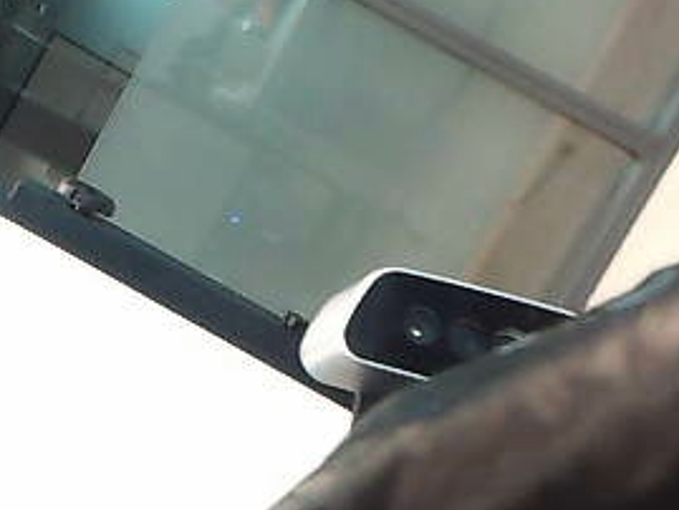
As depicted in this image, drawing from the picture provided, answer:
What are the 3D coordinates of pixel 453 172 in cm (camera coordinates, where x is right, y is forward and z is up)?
(25.5, 264.5, 18.7)

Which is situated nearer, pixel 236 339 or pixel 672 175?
pixel 236 339

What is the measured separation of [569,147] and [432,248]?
37.8cm

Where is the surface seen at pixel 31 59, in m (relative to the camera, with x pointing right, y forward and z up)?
(-0.822, 2.980, 0.523)

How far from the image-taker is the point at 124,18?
9.250 feet

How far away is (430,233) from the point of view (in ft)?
8.740

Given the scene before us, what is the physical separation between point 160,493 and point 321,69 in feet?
5.779

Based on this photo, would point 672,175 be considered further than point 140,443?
Yes

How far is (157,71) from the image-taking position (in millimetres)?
2542

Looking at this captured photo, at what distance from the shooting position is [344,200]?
2.631 meters

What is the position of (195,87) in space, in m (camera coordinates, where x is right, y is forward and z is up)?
(-0.322, 2.556, 0.378)

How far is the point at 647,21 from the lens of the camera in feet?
8.599

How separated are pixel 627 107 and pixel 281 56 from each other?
779mm

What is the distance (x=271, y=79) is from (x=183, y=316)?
1.715 m

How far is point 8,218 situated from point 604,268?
1931 millimetres

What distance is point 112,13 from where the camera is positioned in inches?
111.57

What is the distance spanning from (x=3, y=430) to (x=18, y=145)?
7.038 feet

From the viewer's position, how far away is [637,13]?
2615 millimetres

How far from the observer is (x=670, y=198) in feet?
8.060

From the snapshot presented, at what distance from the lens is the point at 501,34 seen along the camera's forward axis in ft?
8.502
